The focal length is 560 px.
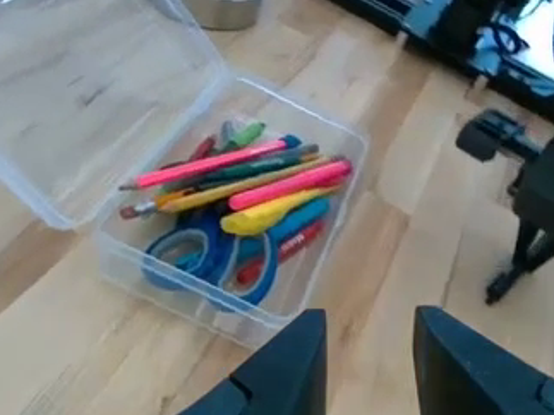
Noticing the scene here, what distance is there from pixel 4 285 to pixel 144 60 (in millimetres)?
239

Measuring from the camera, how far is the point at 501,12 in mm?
643

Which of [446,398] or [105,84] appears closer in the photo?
[446,398]

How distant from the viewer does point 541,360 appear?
0.378 meters

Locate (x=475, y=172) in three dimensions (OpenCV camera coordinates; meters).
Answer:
(0.193, -0.034, 0.525)

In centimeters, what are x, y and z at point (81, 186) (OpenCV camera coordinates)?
(-12.5, -1.3, 37.0)

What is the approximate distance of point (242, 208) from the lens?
1.114ft

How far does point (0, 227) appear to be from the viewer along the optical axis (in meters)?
0.331

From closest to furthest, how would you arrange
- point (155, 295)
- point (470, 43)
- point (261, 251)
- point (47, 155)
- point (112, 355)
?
point (112, 355), point (155, 295), point (261, 251), point (47, 155), point (470, 43)

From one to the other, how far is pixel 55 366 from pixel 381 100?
1.321ft

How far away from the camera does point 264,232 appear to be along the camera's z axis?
35.3 centimetres

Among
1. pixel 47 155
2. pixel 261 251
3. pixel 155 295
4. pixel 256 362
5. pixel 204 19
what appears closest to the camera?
pixel 256 362

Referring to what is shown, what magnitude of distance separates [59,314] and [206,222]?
0.097m

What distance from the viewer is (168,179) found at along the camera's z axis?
0.341 metres

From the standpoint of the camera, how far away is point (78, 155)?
388 mm

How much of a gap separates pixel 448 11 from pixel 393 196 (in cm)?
31.5

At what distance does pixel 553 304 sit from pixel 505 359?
0.399 metres

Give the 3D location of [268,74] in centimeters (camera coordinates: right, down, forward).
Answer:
(-0.7, -12.4, 53.2)

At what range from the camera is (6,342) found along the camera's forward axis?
284mm

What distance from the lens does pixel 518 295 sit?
420 millimetres

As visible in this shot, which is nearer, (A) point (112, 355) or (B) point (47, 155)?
(A) point (112, 355)

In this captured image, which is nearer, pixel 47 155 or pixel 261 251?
pixel 261 251

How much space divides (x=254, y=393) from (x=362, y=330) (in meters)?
0.296
